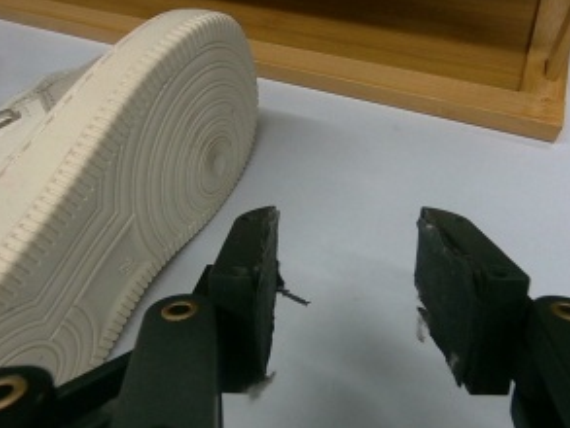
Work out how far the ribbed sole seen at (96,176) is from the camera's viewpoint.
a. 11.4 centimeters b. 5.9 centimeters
a
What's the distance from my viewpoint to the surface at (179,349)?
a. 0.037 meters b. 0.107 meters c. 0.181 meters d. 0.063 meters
d
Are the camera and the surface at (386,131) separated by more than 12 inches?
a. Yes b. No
b
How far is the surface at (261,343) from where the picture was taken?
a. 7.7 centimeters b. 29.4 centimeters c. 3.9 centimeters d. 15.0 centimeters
a
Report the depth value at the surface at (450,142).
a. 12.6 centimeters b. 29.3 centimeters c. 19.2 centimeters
c
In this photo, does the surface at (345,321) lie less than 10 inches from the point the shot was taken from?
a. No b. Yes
b
